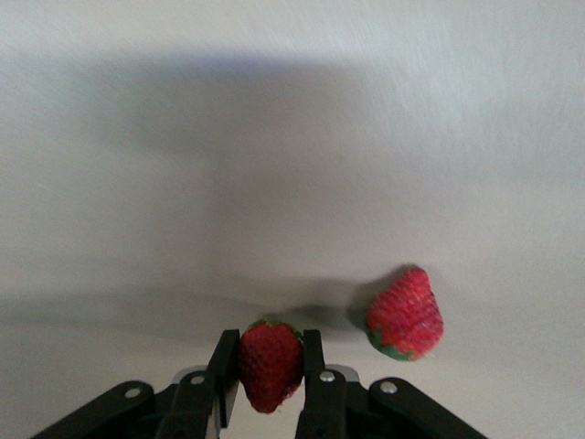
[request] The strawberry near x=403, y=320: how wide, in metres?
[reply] 0.030 m
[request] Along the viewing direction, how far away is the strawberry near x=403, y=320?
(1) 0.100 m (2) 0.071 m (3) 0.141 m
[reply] (3) 0.141 m
